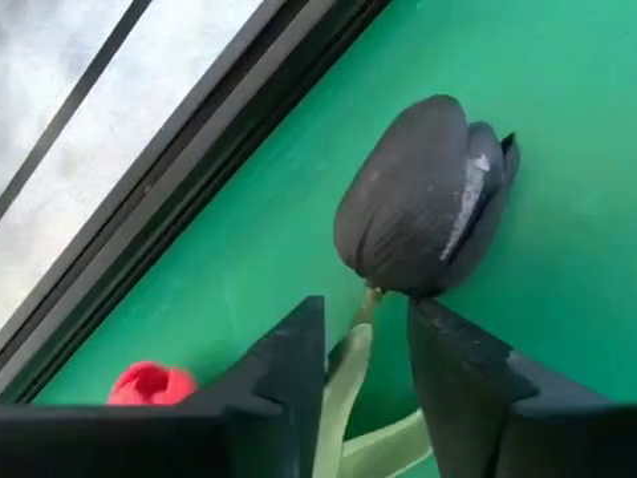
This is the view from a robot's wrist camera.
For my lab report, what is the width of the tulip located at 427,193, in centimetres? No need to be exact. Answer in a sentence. The tulip located at 427,193 is approximately 4 cm in width.
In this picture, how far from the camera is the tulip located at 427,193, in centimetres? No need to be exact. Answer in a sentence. Measured from the camera, the tulip located at 427,193 is 9 cm away.
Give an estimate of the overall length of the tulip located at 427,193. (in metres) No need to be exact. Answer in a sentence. The longest measurement of the tulip located at 427,193 is around 0.06 m.
